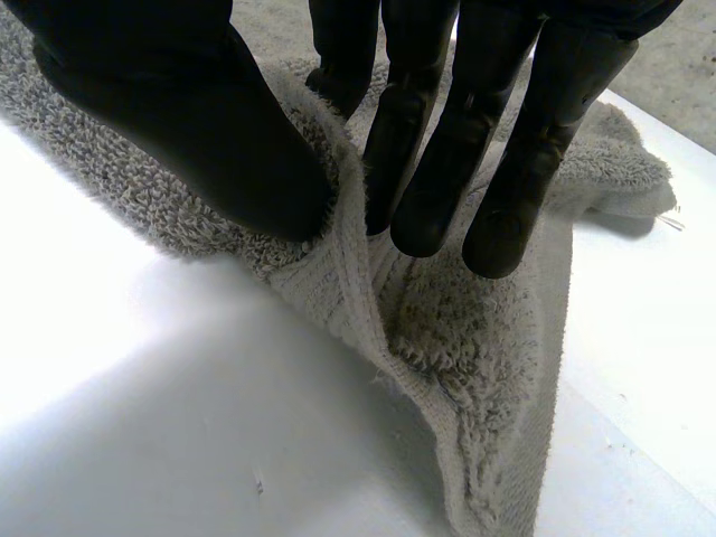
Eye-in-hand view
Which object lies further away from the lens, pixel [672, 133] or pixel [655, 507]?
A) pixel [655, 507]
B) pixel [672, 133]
B
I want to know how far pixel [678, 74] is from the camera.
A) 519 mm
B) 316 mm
A
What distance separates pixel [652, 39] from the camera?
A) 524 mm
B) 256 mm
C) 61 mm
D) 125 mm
A
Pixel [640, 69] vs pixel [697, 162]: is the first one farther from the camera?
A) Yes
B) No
A
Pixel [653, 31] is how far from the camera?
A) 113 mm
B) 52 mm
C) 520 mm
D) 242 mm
C
